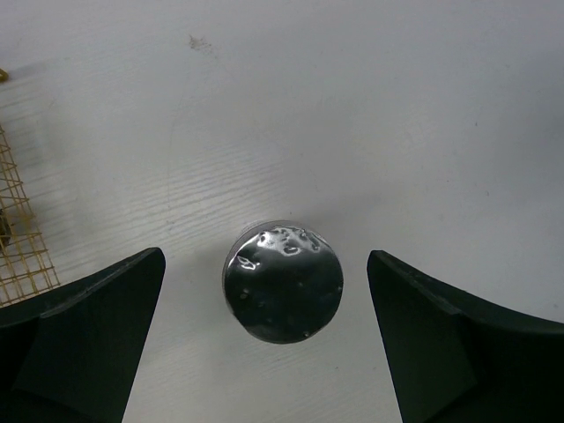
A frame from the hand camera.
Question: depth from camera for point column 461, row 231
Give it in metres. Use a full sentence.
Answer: Point column 461, row 231 is at a depth of 0.325 metres.

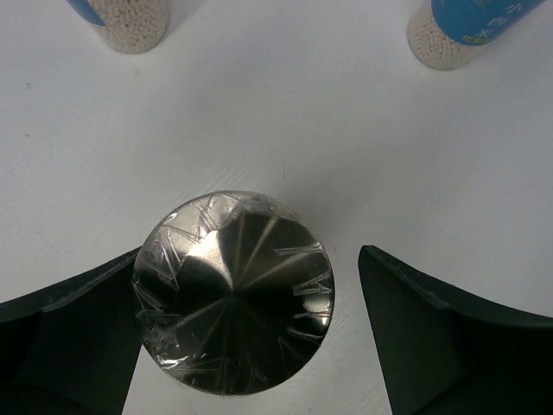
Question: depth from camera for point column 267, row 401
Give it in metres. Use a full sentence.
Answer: Point column 267, row 401 is at a depth of 0.258 metres.

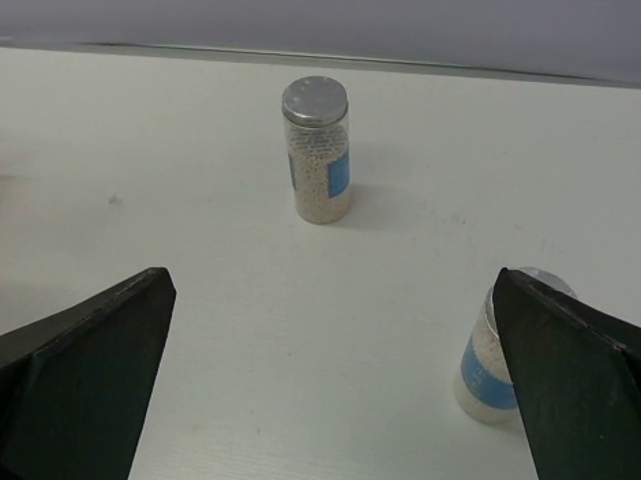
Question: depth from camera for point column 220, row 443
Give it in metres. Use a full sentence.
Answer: Point column 220, row 443 is at a depth of 0.441 metres.

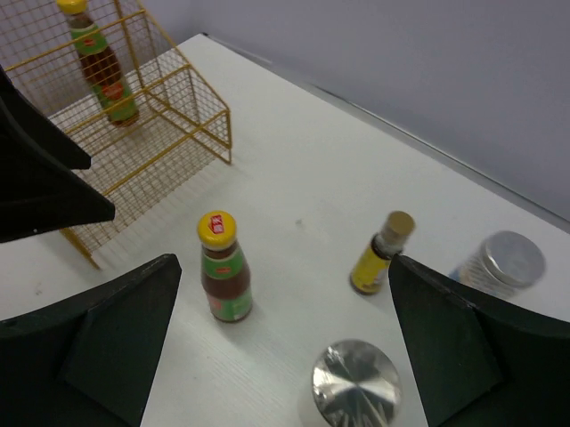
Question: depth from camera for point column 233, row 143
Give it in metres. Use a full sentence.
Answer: Point column 233, row 143 is at a depth of 0.604 metres.

